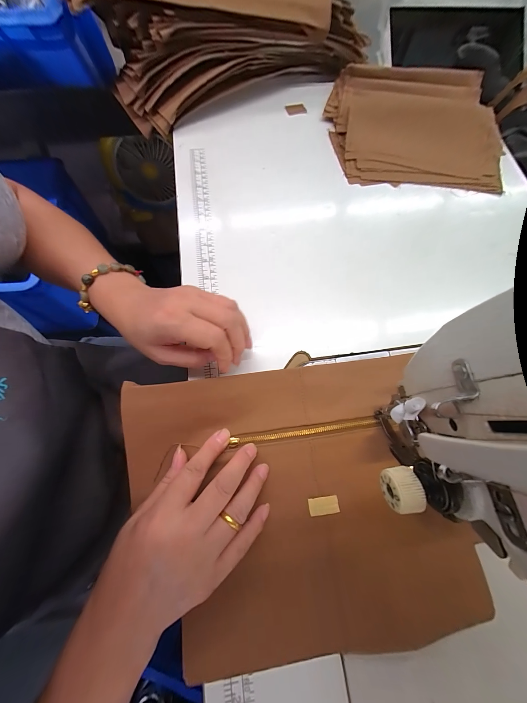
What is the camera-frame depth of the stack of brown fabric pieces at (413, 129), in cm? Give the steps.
Edges: (323, 118), (498, 130)
True size across the view ≈ 27.3 cm
Size in pixels = √((498 - 323)² + (130 - 118)²) = 175 px
Focal length ≈ 230 px
Depth = focal length · true size / size in pixels = 230 · 27.3 / 175 = 35.9 cm
